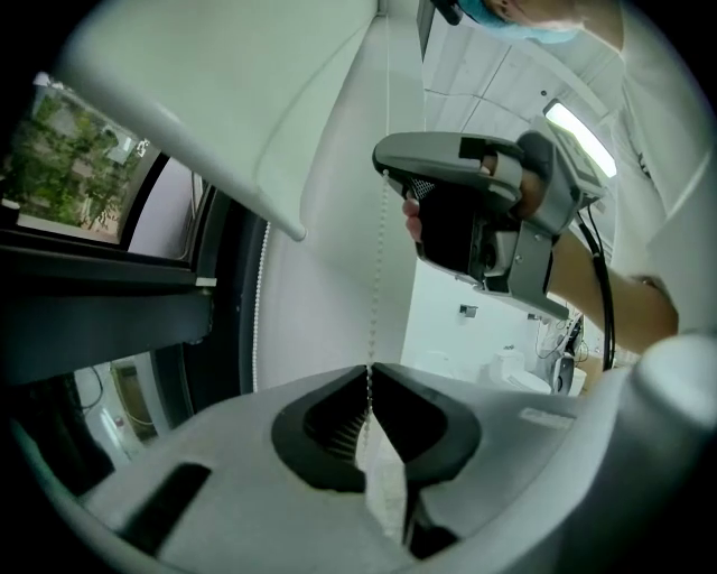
- If you stretched a string from pixel (318, 278) straight to pixel (387, 131), how long would it be, in cm? A rough figure will do. Say it as you would aloud.
- Twenty-eight centimetres
- Tell me the distance from the viewpoint to pixel (318, 278). Answer in cm. A rough figure will do. Say it as you would aloud.
- Twenty-four centimetres
- What's the distance to pixel (387, 131) from the camera position, in cm? A rough figure will do. Say it as you would aloud.
- Twenty-three centimetres
